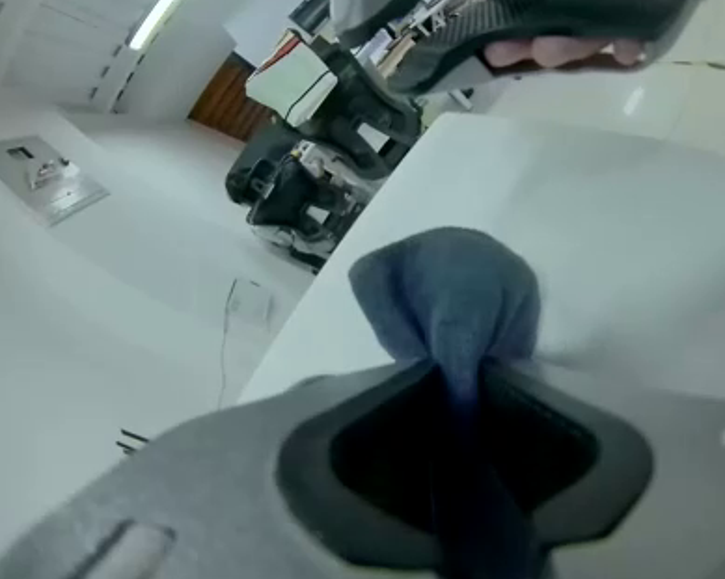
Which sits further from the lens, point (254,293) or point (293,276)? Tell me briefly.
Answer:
From the camera's viewpoint, the farther of point (293,276) and point (254,293) is point (293,276).
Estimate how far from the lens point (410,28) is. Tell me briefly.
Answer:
The camera sees point (410,28) at a depth of 1.69 meters.
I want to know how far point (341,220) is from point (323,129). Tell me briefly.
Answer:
The segment joining point (341,220) and point (323,129) has a length of 0.86 meters.
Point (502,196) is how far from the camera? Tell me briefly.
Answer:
Point (502,196) lies at roughly 0.20 meters from the camera.
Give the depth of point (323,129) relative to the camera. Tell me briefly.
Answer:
Along the camera's viewing axis, point (323,129) is 1.27 meters out.
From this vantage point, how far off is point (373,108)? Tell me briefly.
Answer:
The distance between the lens and point (373,108) is 1.21 meters.
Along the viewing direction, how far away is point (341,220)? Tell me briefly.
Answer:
Point (341,220) is at a depth of 2.09 meters.
